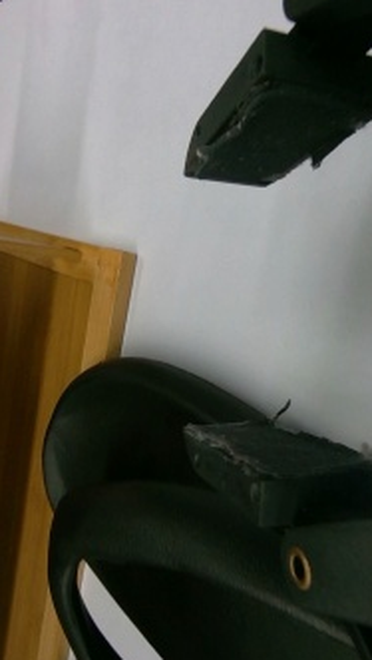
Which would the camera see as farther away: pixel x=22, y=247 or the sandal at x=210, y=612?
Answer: pixel x=22, y=247
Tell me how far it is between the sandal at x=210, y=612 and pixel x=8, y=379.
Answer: 21 cm
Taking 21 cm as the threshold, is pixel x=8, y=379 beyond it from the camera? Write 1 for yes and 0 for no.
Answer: 1
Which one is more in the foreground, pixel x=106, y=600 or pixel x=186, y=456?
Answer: pixel x=186, y=456
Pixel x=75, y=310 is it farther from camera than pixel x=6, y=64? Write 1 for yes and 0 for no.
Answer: 0
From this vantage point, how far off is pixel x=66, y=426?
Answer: 22 cm
